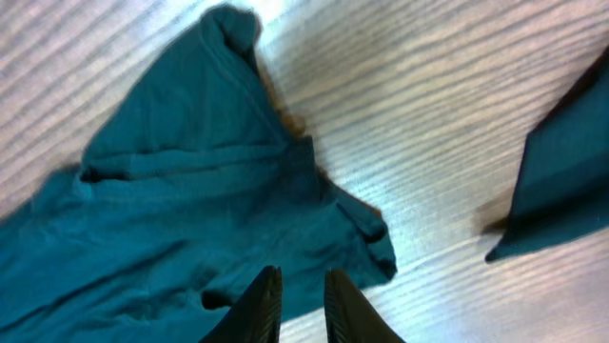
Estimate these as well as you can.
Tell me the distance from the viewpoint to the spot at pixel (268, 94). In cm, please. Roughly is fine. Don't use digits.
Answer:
Nineteen centimetres
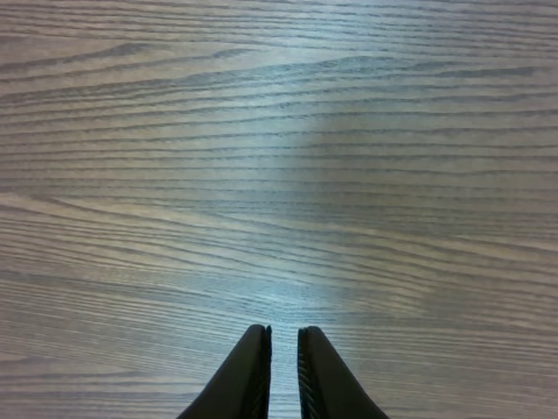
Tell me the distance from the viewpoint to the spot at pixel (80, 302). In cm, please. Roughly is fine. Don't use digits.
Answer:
Thirty-three centimetres
